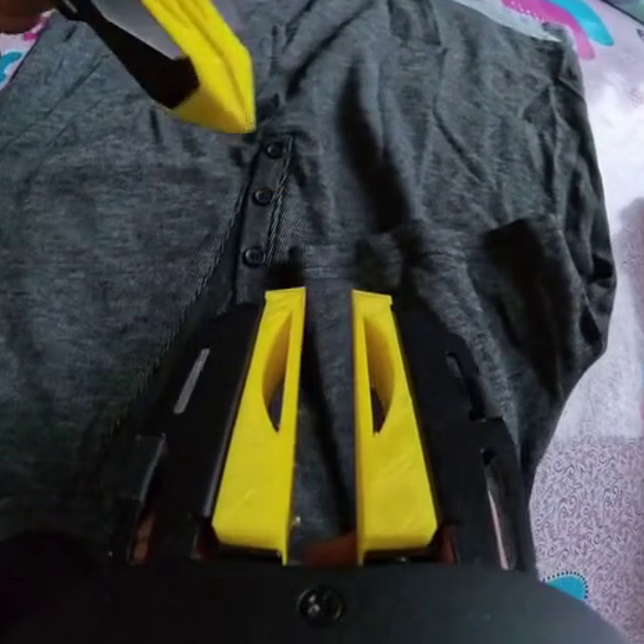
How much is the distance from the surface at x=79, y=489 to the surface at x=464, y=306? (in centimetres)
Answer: roughly 20.4 centimetres
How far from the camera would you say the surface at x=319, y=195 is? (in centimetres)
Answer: Depth: 21.0 centimetres.
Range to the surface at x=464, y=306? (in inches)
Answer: 7.5 inches.
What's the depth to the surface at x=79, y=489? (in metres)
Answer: 0.149 metres, roughly.
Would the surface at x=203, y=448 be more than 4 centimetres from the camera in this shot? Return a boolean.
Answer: True
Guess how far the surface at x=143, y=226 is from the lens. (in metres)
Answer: Its depth is about 0.195 metres.
